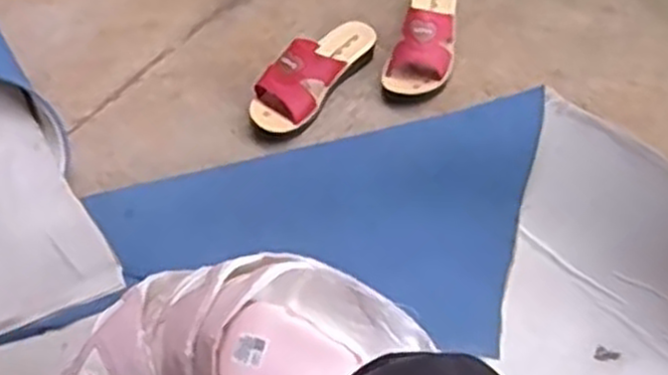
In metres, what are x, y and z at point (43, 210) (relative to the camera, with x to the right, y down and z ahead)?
(-0.354, 0.028, 0.969)

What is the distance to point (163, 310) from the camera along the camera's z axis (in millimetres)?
616

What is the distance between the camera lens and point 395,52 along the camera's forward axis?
109.8 centimetres

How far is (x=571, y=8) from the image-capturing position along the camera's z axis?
47.30 inches

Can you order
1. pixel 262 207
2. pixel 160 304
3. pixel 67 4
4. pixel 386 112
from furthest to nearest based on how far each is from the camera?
pixel 67 4, pixel 386 112, pixel 262 207, pixel 160 304

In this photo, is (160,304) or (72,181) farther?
(72,181)

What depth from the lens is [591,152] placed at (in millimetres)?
941

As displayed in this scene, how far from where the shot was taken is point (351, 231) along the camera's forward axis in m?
0.954

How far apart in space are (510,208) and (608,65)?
0.316 metres

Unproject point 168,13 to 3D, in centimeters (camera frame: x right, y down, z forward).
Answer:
(-24.8, -26.1, 119.0)

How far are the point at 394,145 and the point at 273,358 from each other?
385 millimetres

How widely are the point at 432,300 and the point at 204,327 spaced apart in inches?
15.85

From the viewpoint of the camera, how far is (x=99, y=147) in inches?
41.27

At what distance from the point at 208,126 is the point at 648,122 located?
1.907ft

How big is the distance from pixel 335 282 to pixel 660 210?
1.420ft

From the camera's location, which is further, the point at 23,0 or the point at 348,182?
the point at 23,0

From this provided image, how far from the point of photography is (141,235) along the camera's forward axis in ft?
3.100

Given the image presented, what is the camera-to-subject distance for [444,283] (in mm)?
928

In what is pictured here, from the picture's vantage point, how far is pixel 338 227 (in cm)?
95.5

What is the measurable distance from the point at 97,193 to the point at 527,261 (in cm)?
52.5

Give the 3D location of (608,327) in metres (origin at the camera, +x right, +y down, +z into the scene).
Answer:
(0.301, 0.154, 0.884)

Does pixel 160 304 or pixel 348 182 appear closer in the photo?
pixel 160 304

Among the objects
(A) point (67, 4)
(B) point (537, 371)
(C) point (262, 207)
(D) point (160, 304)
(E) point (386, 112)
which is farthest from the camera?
(A) point (67, 4)
